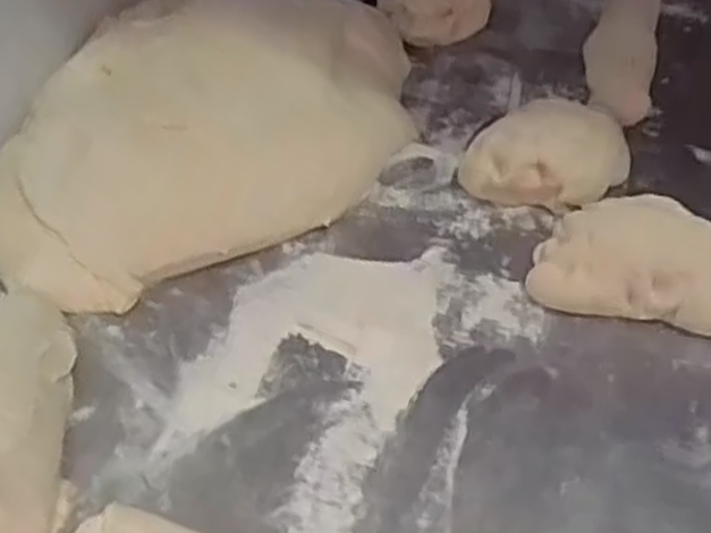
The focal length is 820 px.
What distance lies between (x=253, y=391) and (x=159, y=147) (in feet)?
0.75

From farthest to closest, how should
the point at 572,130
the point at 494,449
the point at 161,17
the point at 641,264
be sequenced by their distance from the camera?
the point at 161,17
the point at 572,130
the point at 641,264
the point at 494,449

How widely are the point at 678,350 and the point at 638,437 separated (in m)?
0.09

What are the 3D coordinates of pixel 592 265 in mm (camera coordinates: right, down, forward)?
(183, 0, 633)

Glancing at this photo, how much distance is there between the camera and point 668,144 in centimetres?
78.8

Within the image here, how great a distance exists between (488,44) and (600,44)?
0.15 metres

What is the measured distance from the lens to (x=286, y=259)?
71.1 centimetres

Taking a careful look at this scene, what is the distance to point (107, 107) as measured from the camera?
0.69 m

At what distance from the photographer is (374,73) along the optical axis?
32.14 inches

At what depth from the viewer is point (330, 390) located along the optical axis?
0.61 m

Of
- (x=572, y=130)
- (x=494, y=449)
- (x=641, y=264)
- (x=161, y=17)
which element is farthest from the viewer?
(x=161, y=17)

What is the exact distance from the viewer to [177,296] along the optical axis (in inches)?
26.59

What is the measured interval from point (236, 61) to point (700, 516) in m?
0.52

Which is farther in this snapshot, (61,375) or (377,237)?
(377,237)

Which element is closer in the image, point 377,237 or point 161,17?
point 377,237

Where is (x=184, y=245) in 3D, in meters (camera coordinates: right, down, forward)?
(-0.143, -0.018, 0.688)

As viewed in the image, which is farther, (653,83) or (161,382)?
(653,83)

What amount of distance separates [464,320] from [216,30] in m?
0.36

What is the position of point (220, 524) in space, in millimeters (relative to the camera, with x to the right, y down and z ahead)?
(-87, 166, 533)

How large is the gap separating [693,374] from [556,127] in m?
0.24

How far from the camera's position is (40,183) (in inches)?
26.21

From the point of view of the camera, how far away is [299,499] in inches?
21.50

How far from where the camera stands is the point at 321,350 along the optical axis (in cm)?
62.9
